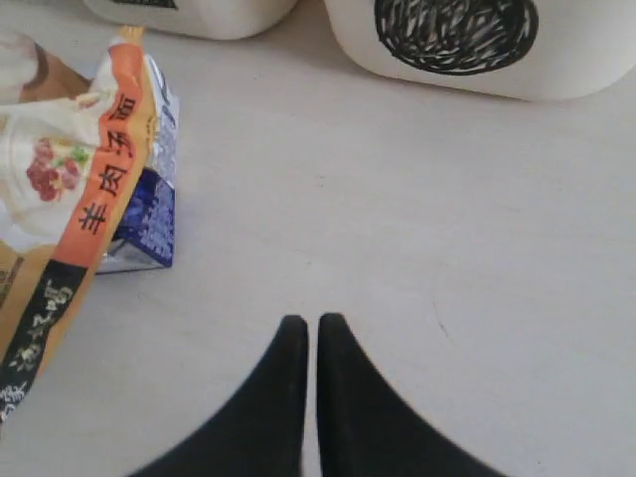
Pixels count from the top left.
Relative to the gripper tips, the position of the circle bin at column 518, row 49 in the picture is higher.
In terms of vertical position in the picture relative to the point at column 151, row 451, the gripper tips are further up.
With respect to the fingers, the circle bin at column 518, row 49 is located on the right.
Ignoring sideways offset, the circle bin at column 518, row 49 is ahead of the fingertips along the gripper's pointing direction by 0.121 m.
